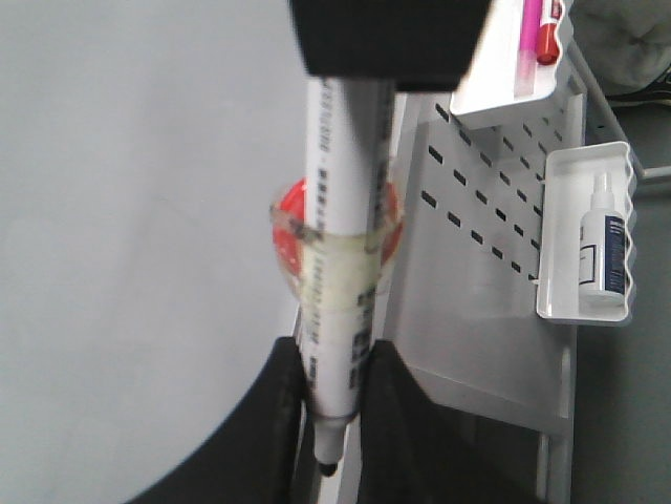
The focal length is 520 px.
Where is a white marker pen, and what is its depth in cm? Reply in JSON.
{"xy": [348, 110], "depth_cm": 8.5}
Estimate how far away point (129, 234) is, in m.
0.213
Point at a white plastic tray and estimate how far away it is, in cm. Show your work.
Pixel: (571, 168)
Edges: (585, 324), (590, 146)
Size in the image = sqrt((590 - 585)^2 + (324 - 146)^2) = 178 px
Physical size: about 19.1 cm
Distance from the camera = focal length * physical size / size in the image = 520 * 19.1 / 178 = 55.8 cm
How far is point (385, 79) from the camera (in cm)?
7.0
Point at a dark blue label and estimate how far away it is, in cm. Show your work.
Pixel: (613, 261)
Edges: (614, 216), (614, 291)
Size in the image = 291 - 216 = 75 px
Physical size: about 7.4 cm
Distance from the camera = focal length * physical size / size in the image = 520 * 7.4 / 75 = 51.3 cm
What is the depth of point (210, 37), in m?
0.253
